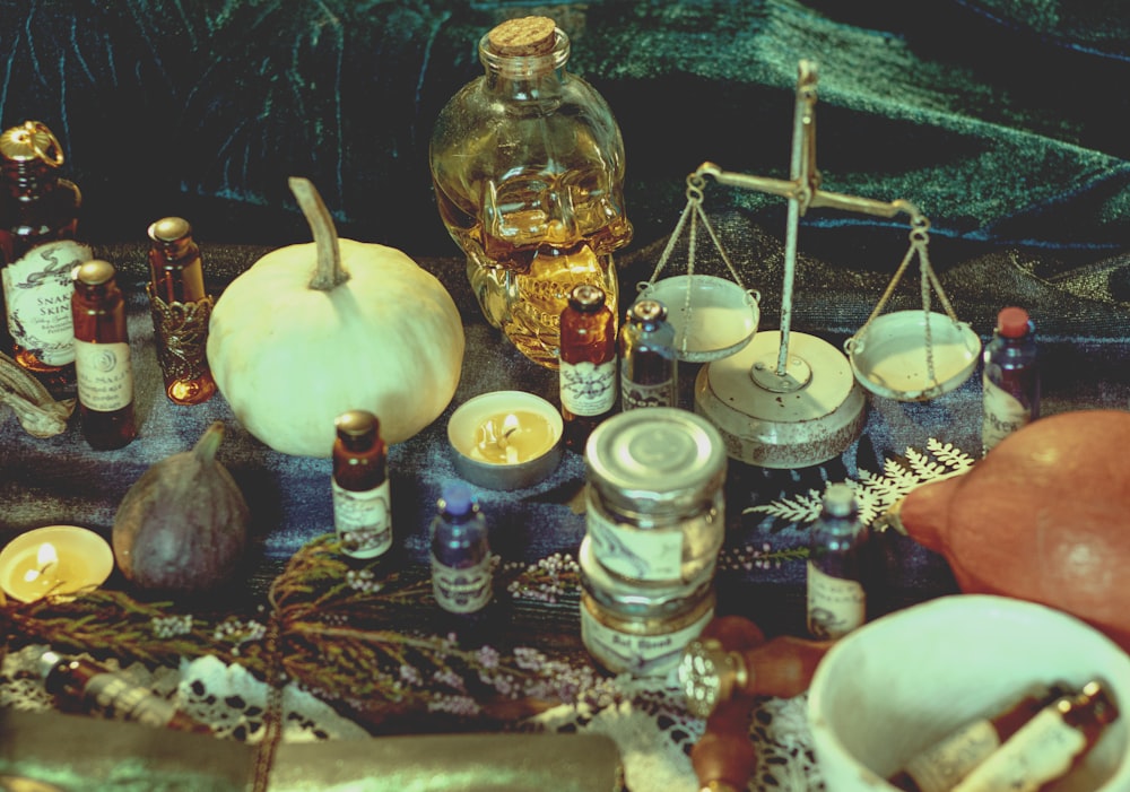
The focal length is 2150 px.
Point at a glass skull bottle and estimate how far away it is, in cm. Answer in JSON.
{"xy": [529, 183], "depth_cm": 84.1}
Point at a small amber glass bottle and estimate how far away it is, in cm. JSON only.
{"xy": [180, 312], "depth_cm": 82.0}
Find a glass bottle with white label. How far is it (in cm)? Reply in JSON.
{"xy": [102, 358], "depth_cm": 78.6}
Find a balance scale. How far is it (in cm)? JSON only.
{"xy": [797, 366], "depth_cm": 80.5}
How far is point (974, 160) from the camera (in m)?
0.933
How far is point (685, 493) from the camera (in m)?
0.680
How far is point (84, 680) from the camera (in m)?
0.711
